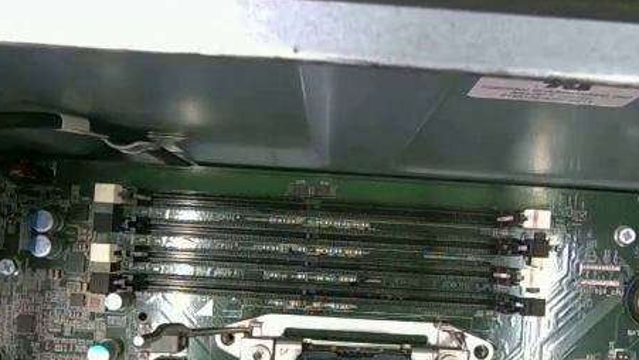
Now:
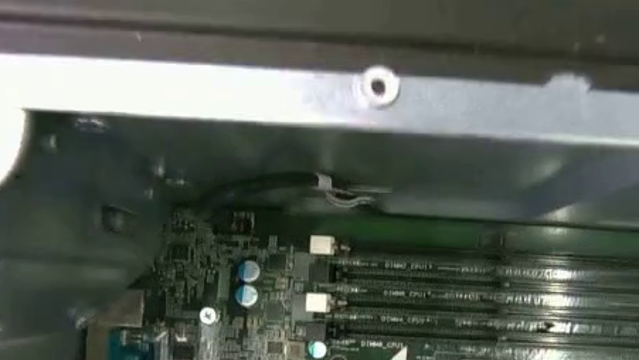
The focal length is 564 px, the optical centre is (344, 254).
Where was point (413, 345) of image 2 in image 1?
[218, 298]
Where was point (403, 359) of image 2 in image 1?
[208, 312]
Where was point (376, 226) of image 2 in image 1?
[178, 174]
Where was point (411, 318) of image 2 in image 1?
[217, 270]
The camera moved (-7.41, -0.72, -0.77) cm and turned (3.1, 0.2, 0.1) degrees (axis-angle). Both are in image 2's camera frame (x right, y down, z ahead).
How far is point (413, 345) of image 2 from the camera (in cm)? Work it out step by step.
Match in image 1: (218, 298)
Lens distortion: small
With the camera's turn undone = (218, 298) rotated by (-3.1, -0.2, -0.1) degrees = (215, 329)
Parallax in x = 215 - 413 = -198 px
Pixels from centre = 215 - 344 = -129 px
Depth = (focal length × move right - pixels from centre × move ahead) / parallax = (564 × (-7.41) - (-129) × (-0.77)) / (-198) = (-4179.24 - 99.33) / (-198) = -4278.57 / (-198) = 21.6 cm
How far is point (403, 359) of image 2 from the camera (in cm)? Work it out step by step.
Match in image 1: (208, 312)
Lens distortion: small
With the camera's turn undone = (208, 312) rotated by (-3.1, -0.2, -0.1) degrees = (205, 343)
Parallax in x = 205 - 403 = -198 px
Pixels from centre = 205 - 344 = -139 px
Depth = (focal length × move right - pixels from centre × move ahead) / parallax = (564 × (-7.41) - (-139) × (-0.77)) / (-198) = (-4179.24 - 107.03) / (-198) = -4286.27 / (-198) = 21.6 cm
